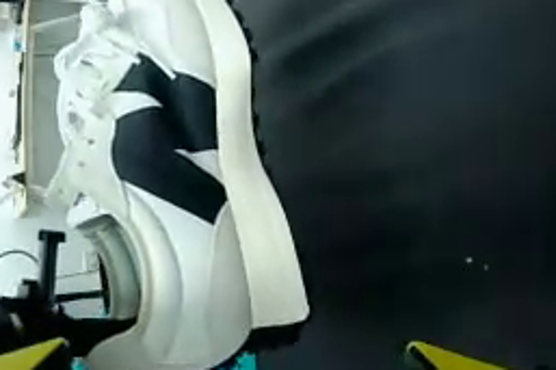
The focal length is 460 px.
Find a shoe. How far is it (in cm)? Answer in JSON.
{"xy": [161, 180], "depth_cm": 23.6}
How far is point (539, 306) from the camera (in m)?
0.24
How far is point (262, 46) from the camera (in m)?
0.49
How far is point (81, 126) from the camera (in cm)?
24.7
